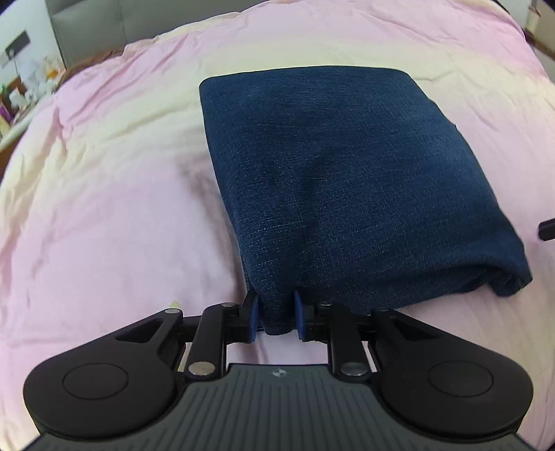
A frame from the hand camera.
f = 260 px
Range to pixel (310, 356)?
15.4 cm

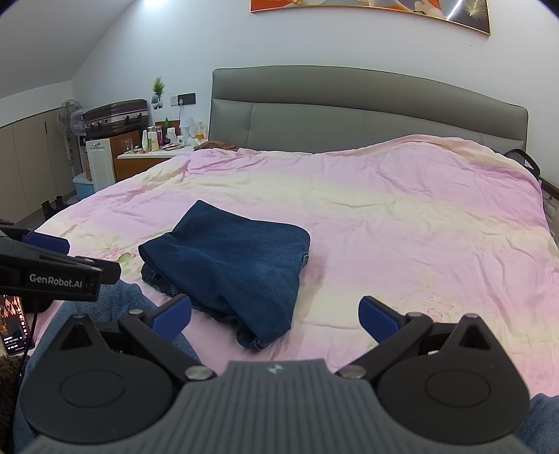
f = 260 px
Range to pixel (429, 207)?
72.8 cm

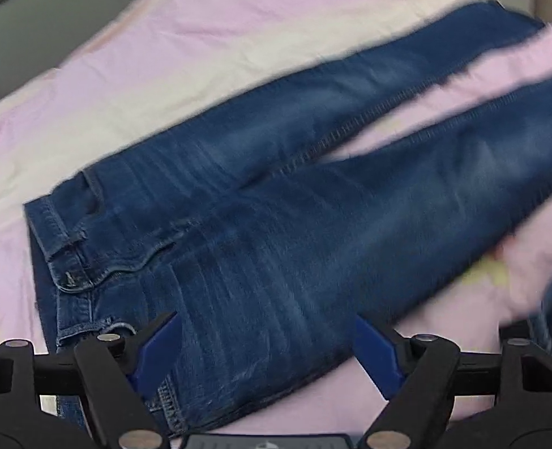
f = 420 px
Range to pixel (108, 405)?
6.9 cm

